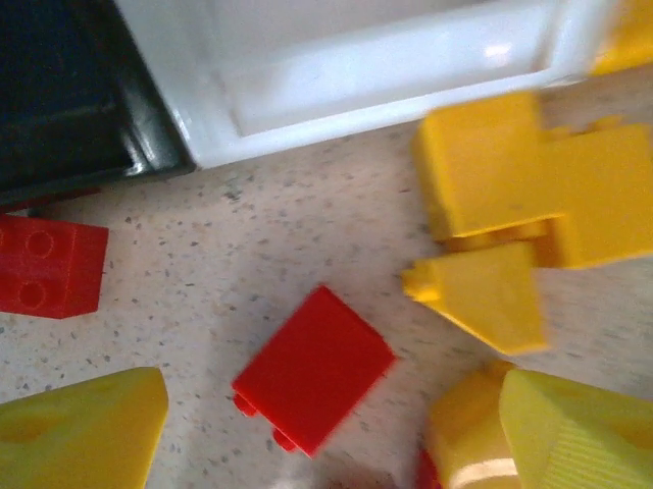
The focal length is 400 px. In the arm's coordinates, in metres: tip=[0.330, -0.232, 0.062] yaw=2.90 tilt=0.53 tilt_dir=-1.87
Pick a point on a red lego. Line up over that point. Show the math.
Red lego: pixel (314, 367)
Where the gripper would land: (330, 368)
Offset right in the picture: about -0.004 m
Offset up in the picture: about 0.001 m
Picture right, in the arm's axes = (cos(yaw), sin(yaw)) = (cos(2.90), sin(2.90)) = (-0.971, 0.239)
Picture up, in the arm's axes = (-sin(yaw), cos(yaw)) = (-0.239, -0.971)
Move = offset right * picture right + offset up * picture up = -0.004 * (-0.971, 0.239) + 0.001 * (-0.239, -0.971) = (0.004, -0.002) m
Goal = tip + move = (0.330, -0.232) + (0.004, -0.002) = (0.334, -0.234) m
Distance to move = sqrt(0.004^2 + (-0.002)^2) = 0.004 m
Lined up before moving (within 0.02 m)? 0.004 < 0.02, so yes
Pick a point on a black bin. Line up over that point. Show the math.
Black bin: pixel (61, 102)
Where the gripper would land: (330, 368)
Offset right in the picture: about -0.069 m
Offset up in the picture: about 0.072 m
Picture right, in the arm's axes = (cos(yaw), sin(yaw)) = (cos(2.90), sin(2.90)) = (-0.971, 0.239)
Picture up, in the arm's axes = (-sin(yaw), cos(yaw)) = (-0.239, -0.971)
Move = offset right * picture right + offset up * picture up = -0.069 * (-0.971, 0.239) + 0.072 * (-0.239, -0.971) = (0.050, -0.086) m
Goal = tip + move = (0.330, -0.232) + (0.050, -0.086) = (0.380, -0.318) m
Distance to move = sqrt(0.050^2 + (-0.086)^2) = 0.099 m
Lined up before moving (within 0.02 m)? 0.099 >= 0.02, so no
